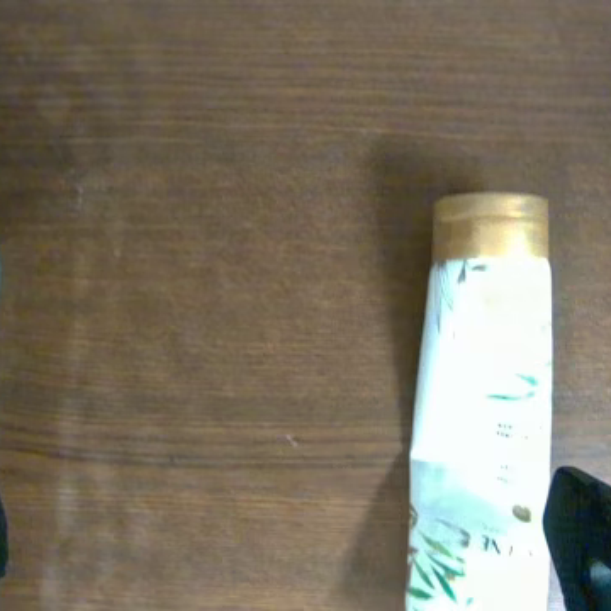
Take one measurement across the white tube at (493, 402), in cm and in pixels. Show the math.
True size: about 5.5 cm
Opposite edges: (417, 401), (551, 403)
Apparent size = sqrt((551 - 417)^2 + (403 - 401)^2) = 134 px
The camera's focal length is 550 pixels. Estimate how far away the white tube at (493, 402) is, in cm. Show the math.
Distance from the camera = focal length * true size / apparent size = 550 * 5.5 / 134 = 22.6 cm
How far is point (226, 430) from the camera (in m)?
0.268
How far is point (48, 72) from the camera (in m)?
0.288
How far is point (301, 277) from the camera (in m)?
0.273
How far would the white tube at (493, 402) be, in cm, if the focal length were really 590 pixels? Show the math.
Distance from the camera = focal length * true size / apparent size = 590 * 5.5 / 134 = 24.2 cm
